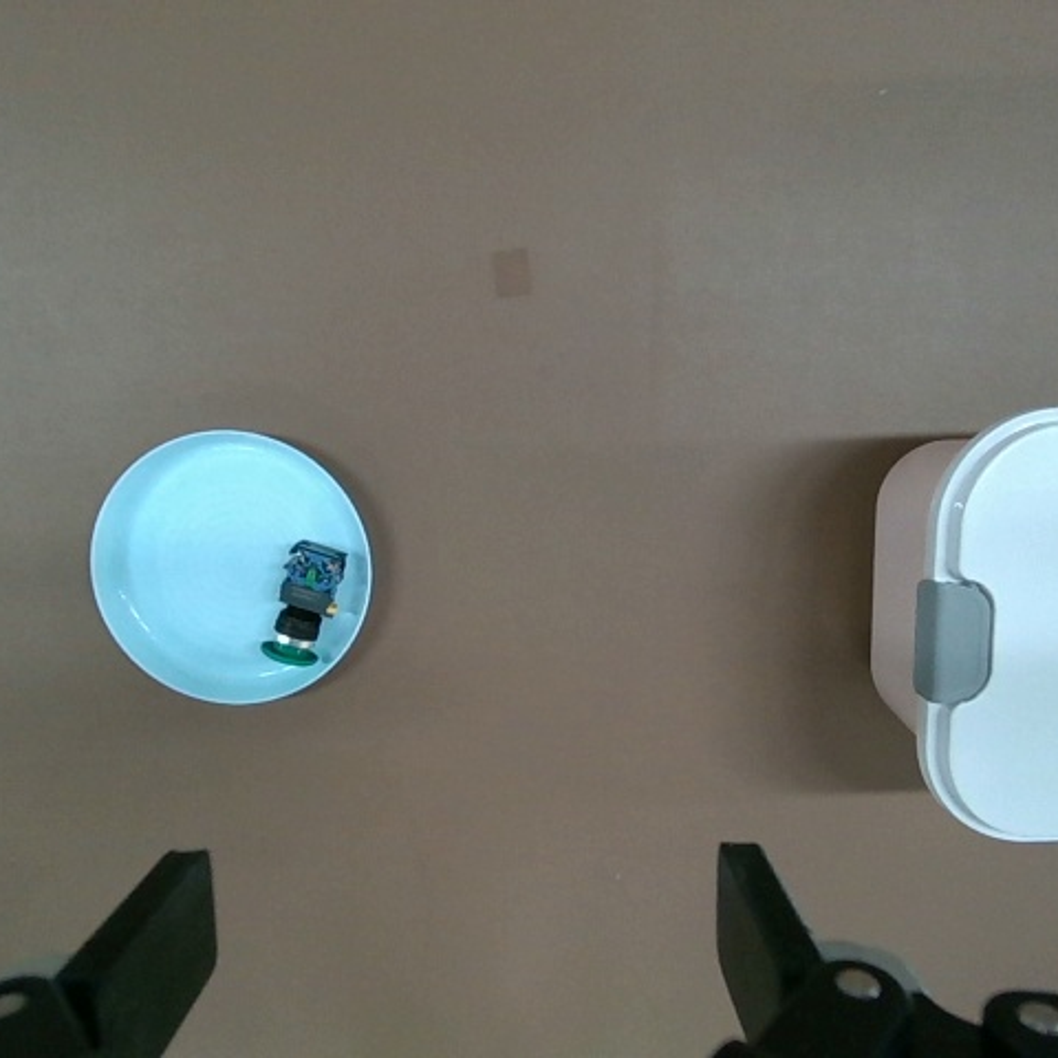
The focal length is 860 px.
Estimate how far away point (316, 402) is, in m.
0.566
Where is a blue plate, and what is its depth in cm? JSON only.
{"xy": [197, 530], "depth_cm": 57.5}
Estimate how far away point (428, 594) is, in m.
0.587
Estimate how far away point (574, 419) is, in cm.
57.1
